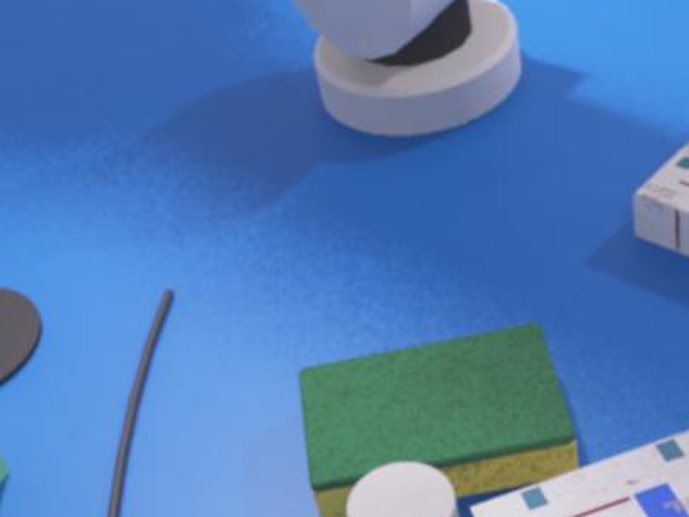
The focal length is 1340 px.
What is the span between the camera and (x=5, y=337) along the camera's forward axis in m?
0.720

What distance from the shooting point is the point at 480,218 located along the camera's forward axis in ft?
2.406

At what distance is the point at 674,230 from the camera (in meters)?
0.676

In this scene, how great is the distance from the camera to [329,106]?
830 mm

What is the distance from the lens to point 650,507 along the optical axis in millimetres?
541

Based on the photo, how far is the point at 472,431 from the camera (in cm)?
57.7

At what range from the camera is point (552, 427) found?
571mm

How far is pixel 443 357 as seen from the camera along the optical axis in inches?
24.23

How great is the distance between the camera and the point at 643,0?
0.879 meters
